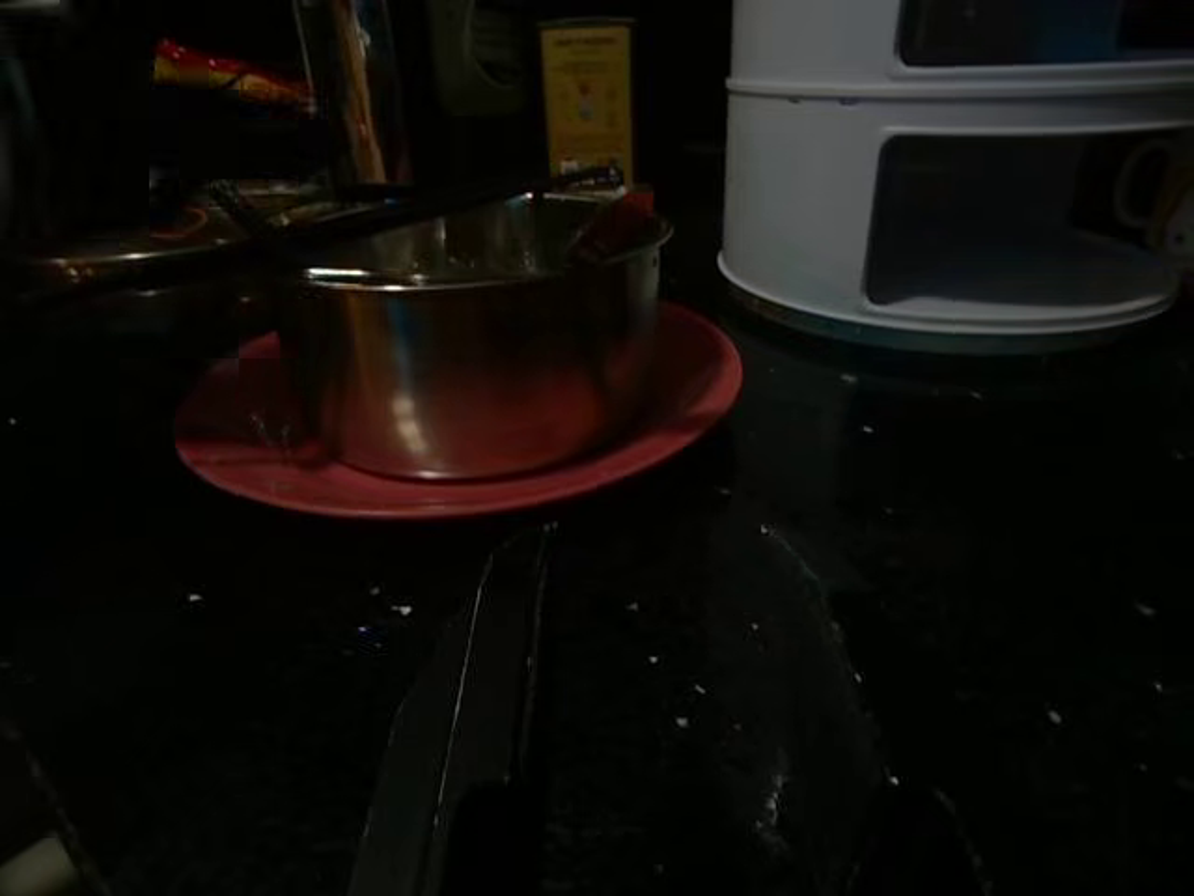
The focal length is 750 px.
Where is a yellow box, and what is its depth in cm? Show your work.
Position in the image: (584, 98)
Edges: (542, 100), (630, 101)
Size in the image = √((630 - 542)² + (101 - 100)²) = 88 px
Actual size ≈ 6.8 cm
Distance = focal length · actual size / size in the image = 750 · 6.8 / 88 = 58.0 cm
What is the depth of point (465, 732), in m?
0.069
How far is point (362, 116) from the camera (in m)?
0.544
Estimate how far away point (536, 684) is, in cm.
7.4
